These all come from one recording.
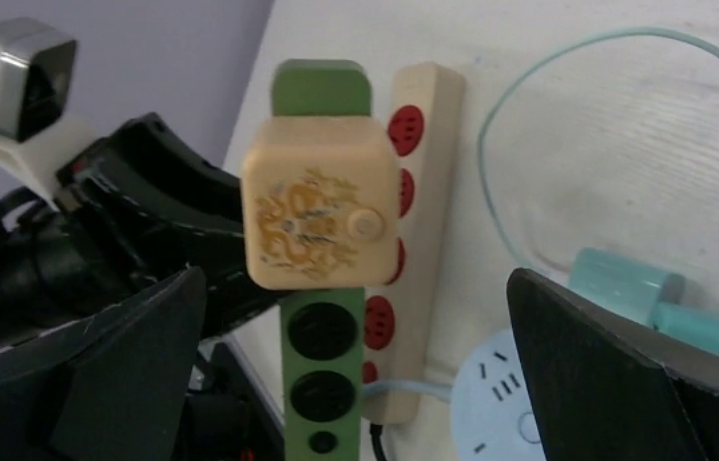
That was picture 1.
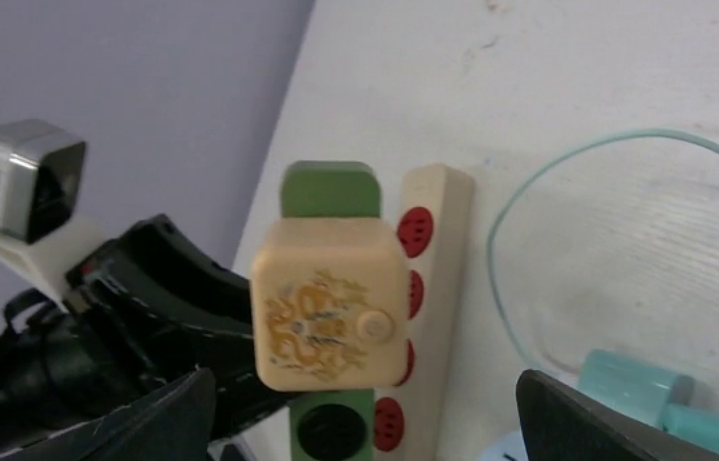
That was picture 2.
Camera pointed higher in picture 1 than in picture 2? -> no
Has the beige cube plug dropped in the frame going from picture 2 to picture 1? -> no
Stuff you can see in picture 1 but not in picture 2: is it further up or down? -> down
